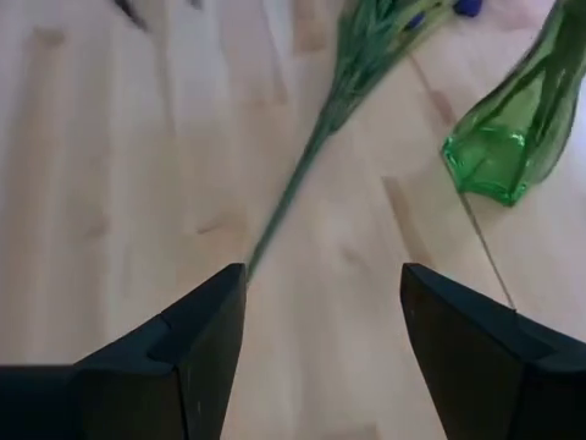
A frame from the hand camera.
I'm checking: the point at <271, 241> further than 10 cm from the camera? yes
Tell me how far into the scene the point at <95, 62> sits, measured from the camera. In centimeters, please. around 33.4 cm
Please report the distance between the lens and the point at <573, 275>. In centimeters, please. around 22.1 cm
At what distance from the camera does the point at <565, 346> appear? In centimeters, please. around 6.2 cm
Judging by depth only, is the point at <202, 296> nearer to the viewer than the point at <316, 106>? yes
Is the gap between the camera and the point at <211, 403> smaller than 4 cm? no
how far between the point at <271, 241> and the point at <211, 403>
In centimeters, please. around 17.1 cm
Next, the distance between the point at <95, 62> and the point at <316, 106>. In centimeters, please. around 19.6 cm
